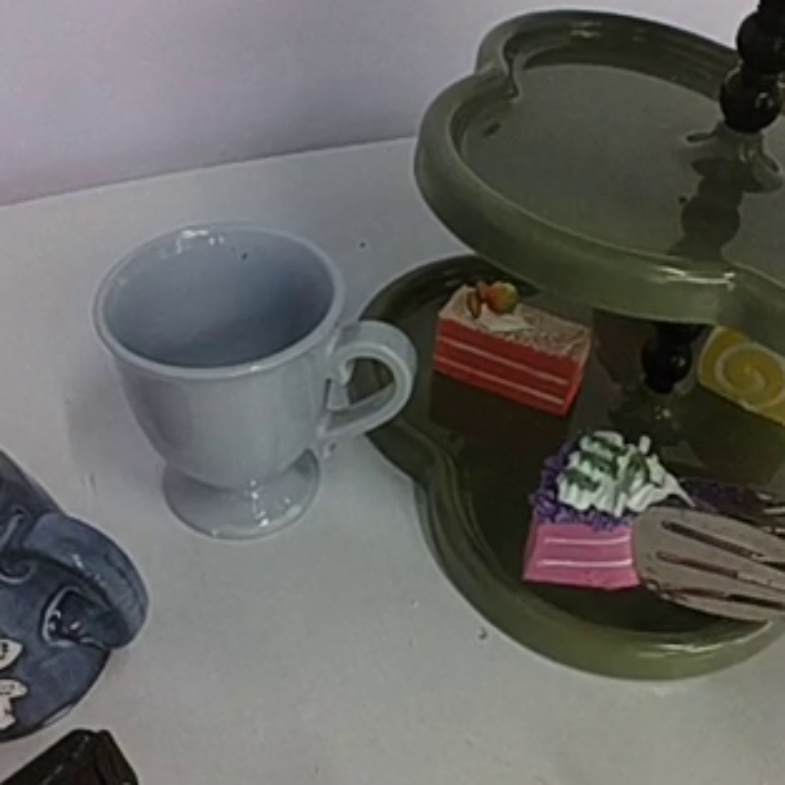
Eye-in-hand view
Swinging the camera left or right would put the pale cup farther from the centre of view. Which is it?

right

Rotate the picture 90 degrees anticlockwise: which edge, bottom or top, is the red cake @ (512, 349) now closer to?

top

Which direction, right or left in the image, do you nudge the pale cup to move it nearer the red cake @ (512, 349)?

right

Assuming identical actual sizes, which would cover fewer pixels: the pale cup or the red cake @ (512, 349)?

the red cake

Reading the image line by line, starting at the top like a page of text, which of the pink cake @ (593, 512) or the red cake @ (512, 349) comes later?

the pink cake

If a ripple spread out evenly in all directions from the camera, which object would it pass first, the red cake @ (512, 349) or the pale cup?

the pale cup

